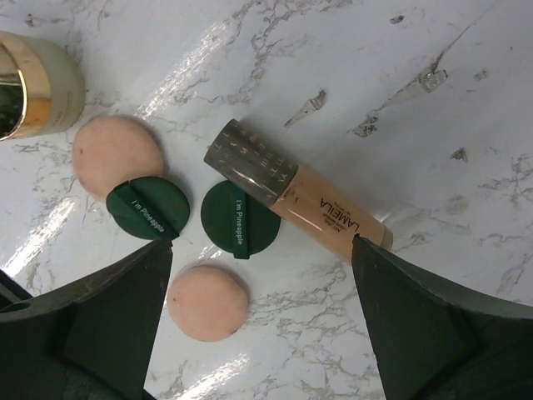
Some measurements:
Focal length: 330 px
Prompt: If someone looked at this image through the back of the sheet, on which side of the gold-lidded jar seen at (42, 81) would they see the dark green compact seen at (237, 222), left or right?
Response: left

Prompt: If the picture were flipped upside down, would the gold-lidded jar be below the dark green compact?
Response: yes

Prompt: Which side of the gold-lidded jar, right or left as the camera sees it, would you poke so that it slides farther from the dark green compact?
Response: right

Prompt: Calling sorted(objects, key=lambda o: o.y) on pixel coordinates with y pointing down, which is first, the dark green compact or the gold-lidded jar?
Response: the gold-lidded jar

